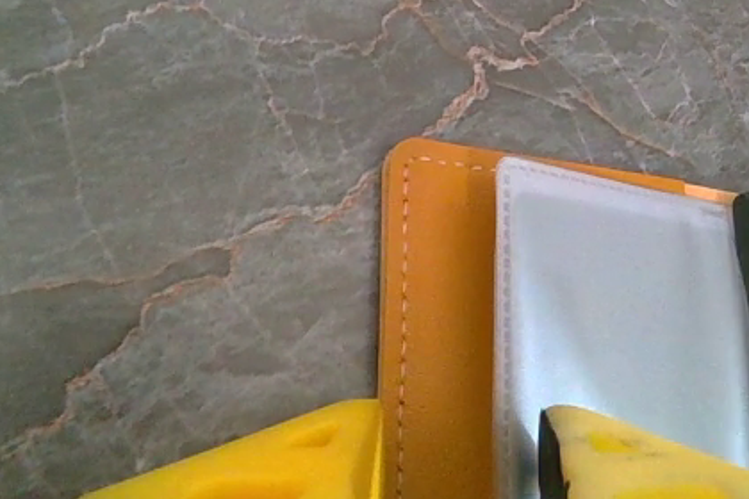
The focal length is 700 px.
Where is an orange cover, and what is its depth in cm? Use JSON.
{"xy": [437, 234], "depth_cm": 10.9}
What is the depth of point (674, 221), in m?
0.127
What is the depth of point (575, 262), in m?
0.115
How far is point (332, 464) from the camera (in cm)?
7.5
